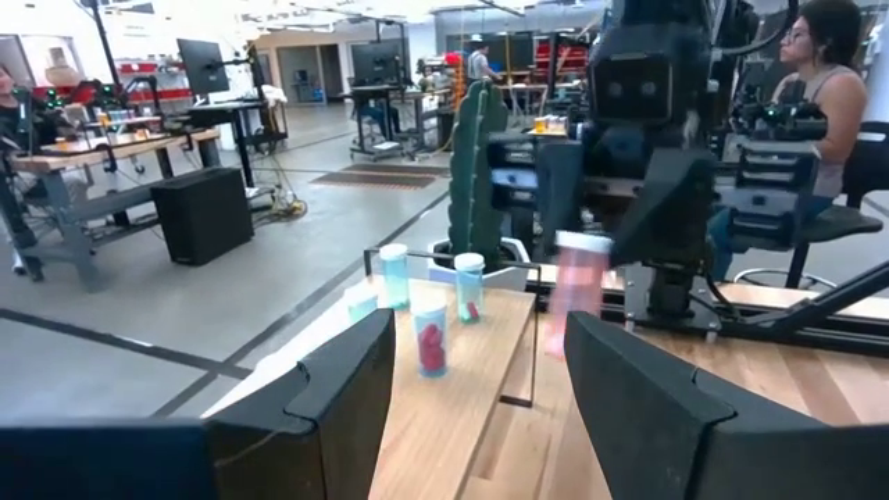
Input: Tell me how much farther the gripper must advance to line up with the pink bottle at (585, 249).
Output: 10.2 centimetres
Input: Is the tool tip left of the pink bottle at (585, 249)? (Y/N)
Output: Y
